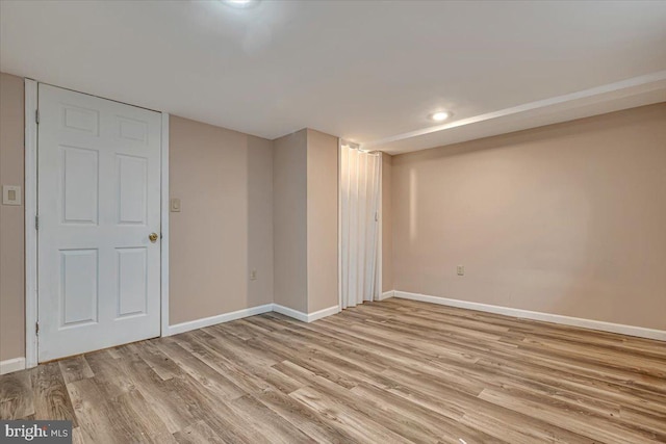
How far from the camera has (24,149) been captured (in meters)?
2.29

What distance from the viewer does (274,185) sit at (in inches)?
154

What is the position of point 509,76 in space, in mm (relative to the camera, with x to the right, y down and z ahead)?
(1349, -1115, 2314)

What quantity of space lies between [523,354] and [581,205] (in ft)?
5.79

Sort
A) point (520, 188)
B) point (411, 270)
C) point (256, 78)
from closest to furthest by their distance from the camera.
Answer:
point (256, 78)
point (520, 188)
point (411, 270)

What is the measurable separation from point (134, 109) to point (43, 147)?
0.77m

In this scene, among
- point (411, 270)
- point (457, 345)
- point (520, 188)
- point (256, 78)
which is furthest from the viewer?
point (411, 270)

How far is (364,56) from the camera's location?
2023 mm

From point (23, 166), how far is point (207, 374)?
82.2 inches

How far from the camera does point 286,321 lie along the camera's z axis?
3.45 metres

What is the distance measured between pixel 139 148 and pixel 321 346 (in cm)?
250

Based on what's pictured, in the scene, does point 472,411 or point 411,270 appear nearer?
point 472,411

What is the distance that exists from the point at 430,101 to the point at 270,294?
114 inches

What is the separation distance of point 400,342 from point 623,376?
159 cm

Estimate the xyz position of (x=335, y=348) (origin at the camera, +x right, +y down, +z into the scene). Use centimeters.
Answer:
(2, 113, 268)

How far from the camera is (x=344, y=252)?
4.02m

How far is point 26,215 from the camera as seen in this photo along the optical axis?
2.29 m

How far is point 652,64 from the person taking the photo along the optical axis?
2184mm

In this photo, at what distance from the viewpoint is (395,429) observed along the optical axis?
161cm

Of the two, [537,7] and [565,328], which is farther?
[565,328]

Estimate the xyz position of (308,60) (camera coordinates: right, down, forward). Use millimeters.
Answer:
(-168, -1108, 2078)

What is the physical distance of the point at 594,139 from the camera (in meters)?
3.13

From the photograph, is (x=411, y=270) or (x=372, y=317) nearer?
(x=372, y=317)
